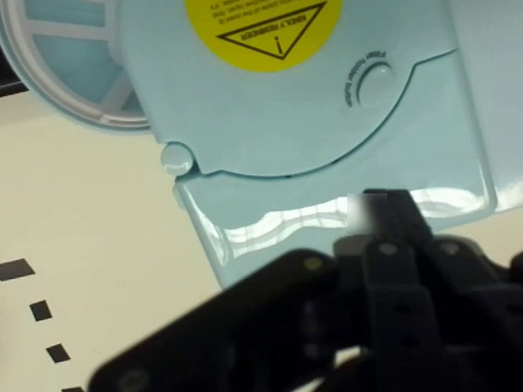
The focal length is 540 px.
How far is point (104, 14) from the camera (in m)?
0.278
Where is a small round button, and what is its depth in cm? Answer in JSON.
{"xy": [378, 82], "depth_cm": 22.6}
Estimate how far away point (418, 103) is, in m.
0.230
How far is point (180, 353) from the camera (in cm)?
9.3
